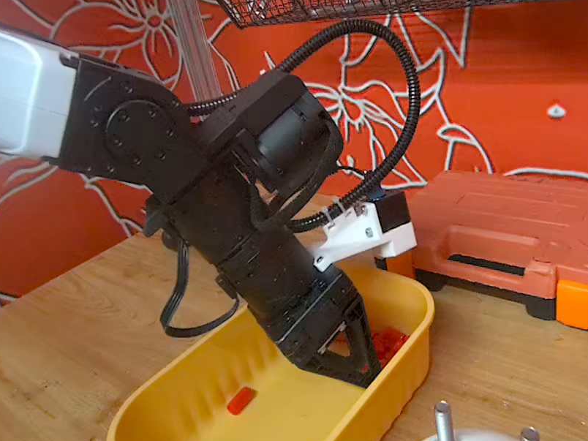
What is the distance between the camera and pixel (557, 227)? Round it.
46 cm or so.
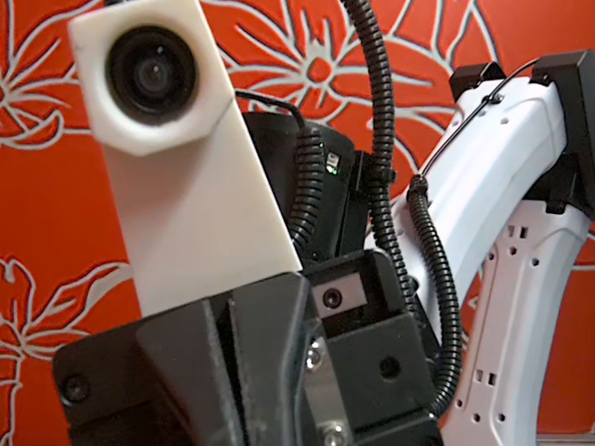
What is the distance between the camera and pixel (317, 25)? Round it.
71 cm or so.
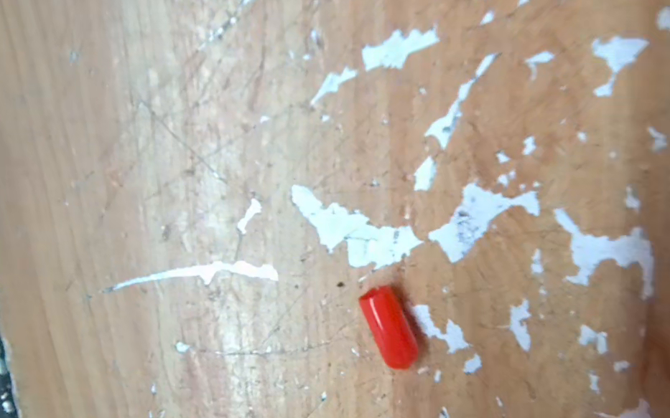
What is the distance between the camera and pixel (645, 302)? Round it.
13 cm or so.
